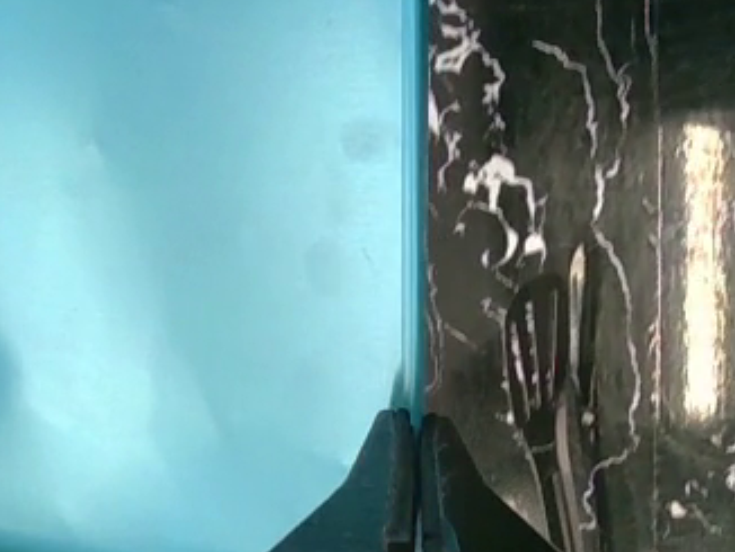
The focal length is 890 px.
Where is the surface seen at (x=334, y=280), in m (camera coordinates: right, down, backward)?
(-0.006, 0.001, -0.156)

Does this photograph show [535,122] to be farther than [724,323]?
Yes

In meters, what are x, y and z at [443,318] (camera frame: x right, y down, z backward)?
(0.033, 0.018, -0.377)

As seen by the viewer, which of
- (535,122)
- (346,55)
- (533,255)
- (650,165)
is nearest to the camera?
(346,55)

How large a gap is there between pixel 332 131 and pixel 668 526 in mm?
261

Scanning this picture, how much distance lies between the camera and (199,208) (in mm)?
154

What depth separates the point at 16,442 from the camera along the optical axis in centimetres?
18.3

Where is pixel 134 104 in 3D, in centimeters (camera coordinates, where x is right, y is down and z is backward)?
(-3.8, -2.8, -14.9)

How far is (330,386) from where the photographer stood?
0.164m

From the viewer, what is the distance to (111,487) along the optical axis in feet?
0.594

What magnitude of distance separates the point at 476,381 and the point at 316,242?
236 millimetres

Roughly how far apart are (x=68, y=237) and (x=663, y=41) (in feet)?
0.641

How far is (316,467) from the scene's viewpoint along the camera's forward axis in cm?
16.9

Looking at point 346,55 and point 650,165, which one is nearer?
point 346,55

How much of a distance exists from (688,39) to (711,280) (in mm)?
80

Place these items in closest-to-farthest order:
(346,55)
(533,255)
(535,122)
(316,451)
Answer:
(346,55) → (316,451) → (535,122) → (533,255)

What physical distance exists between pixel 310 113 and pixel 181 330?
0.048 metres

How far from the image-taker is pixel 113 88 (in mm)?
149

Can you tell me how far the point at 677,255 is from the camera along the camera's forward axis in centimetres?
29.6

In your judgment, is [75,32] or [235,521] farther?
[235,521]

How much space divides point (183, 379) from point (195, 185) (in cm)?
3.9

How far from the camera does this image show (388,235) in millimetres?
153

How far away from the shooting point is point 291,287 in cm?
15.8
